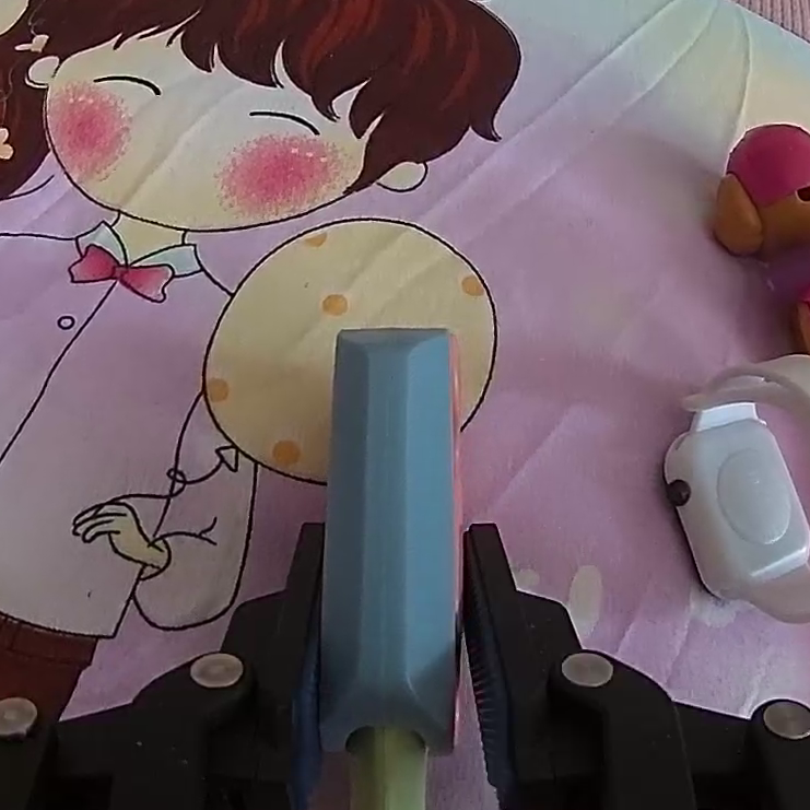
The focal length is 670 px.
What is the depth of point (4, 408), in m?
0.123
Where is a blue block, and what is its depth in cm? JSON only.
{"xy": [392, 547], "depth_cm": 9.3}
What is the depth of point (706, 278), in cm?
16.4
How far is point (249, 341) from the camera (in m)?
0.140
